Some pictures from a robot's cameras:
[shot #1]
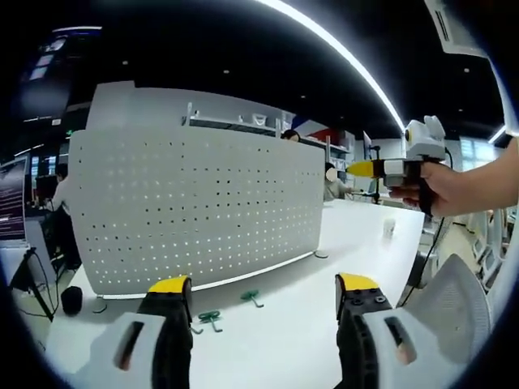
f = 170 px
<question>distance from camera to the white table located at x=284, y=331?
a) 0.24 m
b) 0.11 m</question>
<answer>a)</answer>
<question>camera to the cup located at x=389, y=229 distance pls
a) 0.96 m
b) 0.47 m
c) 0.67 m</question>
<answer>c)</answer>
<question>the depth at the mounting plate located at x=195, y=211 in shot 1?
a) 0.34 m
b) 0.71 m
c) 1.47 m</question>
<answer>a)</answer>
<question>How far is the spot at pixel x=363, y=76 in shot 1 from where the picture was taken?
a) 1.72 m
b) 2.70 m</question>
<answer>a)</answer>
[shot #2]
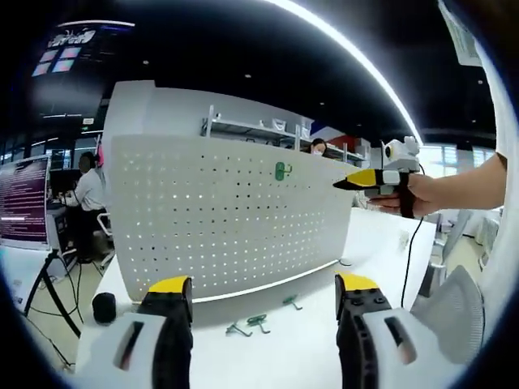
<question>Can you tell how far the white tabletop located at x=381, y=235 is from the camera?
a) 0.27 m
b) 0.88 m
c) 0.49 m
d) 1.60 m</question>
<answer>b)</answer>
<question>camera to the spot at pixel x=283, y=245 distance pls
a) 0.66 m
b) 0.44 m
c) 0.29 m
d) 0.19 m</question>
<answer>b)</answer>
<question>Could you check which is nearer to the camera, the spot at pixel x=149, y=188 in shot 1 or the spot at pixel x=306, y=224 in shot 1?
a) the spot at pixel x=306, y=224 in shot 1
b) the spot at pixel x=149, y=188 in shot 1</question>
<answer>b)</answer>
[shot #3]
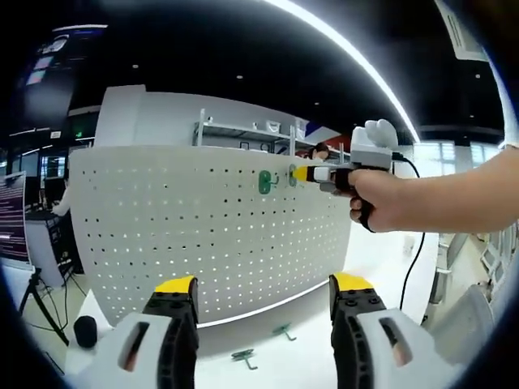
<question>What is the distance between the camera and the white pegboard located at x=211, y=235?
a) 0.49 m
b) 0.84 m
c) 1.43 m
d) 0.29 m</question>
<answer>d)</answer>
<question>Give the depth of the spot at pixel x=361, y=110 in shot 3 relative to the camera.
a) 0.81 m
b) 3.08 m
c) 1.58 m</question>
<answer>b)</answer>
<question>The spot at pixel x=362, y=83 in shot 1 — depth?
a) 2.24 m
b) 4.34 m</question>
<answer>a)</answer>
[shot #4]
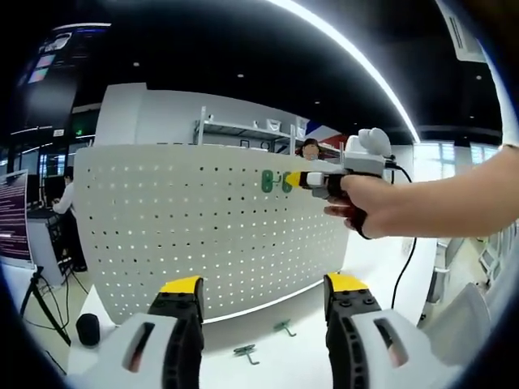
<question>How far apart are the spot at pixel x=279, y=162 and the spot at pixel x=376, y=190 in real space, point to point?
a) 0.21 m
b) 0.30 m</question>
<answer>a)</answer>
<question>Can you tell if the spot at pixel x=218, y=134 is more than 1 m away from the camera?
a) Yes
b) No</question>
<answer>a)</answer>
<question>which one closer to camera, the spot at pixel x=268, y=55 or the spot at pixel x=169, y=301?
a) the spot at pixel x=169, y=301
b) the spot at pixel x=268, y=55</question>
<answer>a)</answer>
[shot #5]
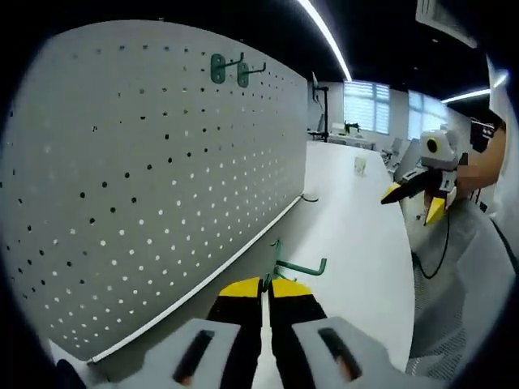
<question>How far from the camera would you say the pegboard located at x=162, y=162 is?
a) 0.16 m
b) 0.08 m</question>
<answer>a)</answer>
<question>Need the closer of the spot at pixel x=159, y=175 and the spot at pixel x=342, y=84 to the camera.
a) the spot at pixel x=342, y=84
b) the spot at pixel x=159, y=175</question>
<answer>b)</answer>
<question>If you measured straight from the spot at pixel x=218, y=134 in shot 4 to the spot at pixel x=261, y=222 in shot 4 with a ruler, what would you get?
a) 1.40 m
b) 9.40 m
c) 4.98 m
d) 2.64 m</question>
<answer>d)</answer>
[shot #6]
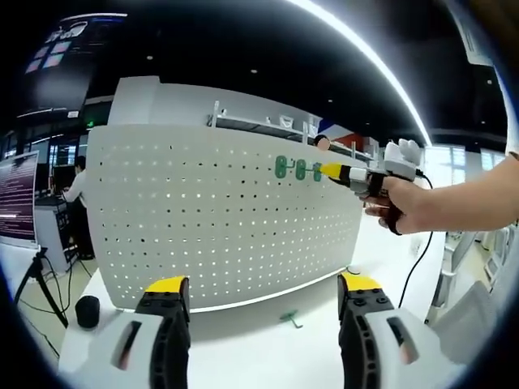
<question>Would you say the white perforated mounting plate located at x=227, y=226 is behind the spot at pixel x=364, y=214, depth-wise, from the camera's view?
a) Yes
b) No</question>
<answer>b)</answer>
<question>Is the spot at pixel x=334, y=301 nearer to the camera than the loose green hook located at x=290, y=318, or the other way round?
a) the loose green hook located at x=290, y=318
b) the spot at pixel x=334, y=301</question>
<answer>a)</answer>
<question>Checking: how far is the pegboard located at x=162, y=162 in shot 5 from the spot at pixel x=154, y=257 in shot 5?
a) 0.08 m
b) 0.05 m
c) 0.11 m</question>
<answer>c)</answer>
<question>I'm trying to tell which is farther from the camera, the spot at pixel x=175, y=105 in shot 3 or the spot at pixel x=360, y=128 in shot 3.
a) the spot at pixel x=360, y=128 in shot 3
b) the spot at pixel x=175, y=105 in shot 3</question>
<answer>b)</answer>
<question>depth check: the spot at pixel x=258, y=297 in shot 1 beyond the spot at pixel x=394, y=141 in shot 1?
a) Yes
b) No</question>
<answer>b)</answer>
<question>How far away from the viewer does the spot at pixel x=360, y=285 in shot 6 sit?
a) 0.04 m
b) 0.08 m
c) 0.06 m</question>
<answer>b)</answer>
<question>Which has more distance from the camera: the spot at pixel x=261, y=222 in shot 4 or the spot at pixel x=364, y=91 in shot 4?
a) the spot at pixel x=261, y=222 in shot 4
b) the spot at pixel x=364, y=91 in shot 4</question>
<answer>b)</answer>
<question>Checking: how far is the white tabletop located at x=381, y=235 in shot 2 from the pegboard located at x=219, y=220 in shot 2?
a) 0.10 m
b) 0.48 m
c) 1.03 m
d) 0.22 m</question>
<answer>c)</answer>
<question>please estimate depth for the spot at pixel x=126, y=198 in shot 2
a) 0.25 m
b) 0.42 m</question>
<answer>a)</answer>
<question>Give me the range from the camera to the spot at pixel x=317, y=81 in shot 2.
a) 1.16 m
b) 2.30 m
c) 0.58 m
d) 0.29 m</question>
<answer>b)</answer>
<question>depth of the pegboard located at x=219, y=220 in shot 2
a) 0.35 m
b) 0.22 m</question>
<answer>a)</answer>
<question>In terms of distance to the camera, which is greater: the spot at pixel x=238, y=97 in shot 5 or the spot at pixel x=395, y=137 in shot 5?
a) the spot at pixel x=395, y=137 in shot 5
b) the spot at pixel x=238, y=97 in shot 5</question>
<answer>a)</answer>
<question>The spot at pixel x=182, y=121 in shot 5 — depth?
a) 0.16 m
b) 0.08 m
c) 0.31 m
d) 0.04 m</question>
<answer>a)</answer>
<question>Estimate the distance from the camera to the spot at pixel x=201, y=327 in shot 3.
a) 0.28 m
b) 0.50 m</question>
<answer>a)</answer>
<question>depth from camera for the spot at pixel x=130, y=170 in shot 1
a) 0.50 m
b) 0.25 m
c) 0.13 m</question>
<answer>b)</answer>
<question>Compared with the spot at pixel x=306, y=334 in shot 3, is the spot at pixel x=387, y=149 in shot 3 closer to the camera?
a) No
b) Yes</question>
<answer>b)</answer>
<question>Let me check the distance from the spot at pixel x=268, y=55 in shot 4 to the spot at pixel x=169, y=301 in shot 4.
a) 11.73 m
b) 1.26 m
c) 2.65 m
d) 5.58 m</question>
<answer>c)</answer>
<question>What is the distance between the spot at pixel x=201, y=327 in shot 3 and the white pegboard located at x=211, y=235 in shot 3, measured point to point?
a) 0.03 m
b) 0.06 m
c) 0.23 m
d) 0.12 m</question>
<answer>c)</answer>
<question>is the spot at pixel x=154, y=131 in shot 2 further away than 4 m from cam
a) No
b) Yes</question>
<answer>a)</answer>
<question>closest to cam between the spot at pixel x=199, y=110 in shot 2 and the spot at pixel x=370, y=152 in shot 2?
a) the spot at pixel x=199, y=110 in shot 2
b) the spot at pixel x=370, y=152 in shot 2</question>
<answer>a)</answer>
